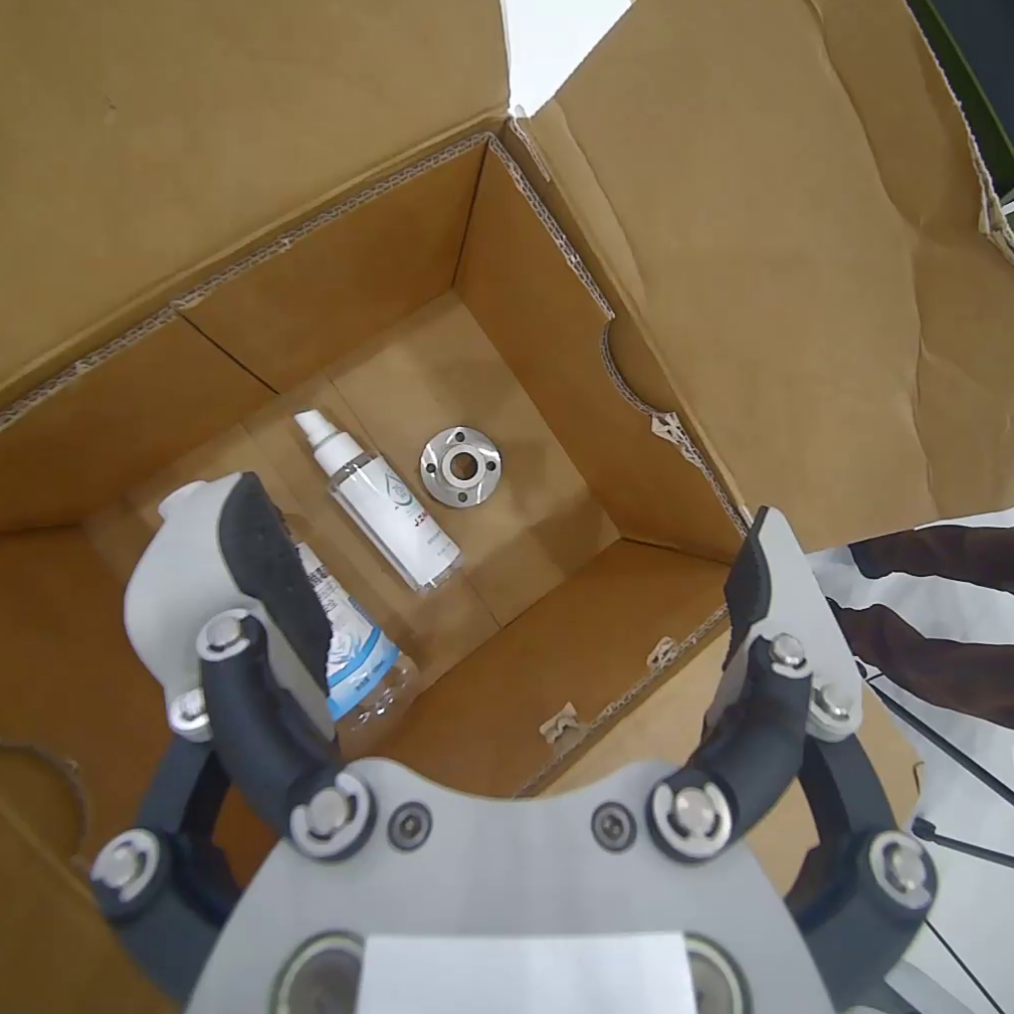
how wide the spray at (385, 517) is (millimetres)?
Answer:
38 mm
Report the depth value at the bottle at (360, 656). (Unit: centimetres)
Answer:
27.0 cm
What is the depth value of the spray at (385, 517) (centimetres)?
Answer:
29.8 cm
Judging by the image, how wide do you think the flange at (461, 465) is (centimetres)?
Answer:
5.6 cm
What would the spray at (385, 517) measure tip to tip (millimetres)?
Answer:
136 mm
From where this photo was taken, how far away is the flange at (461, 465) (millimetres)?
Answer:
335 mm
